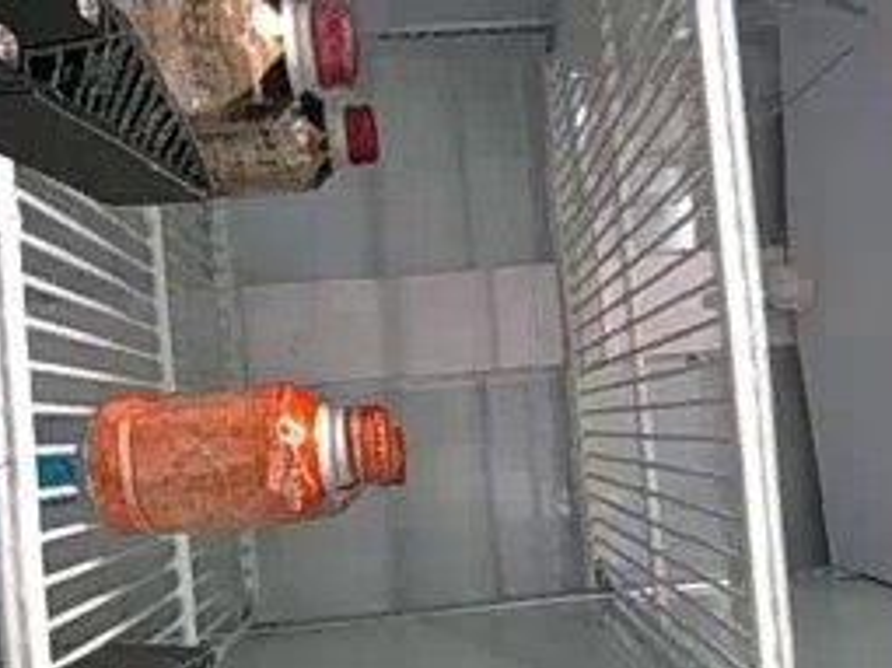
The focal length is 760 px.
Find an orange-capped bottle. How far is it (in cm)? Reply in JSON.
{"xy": [257, 459], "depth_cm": 32.5}
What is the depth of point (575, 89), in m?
0.554
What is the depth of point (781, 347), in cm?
64.7
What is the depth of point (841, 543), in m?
0.613
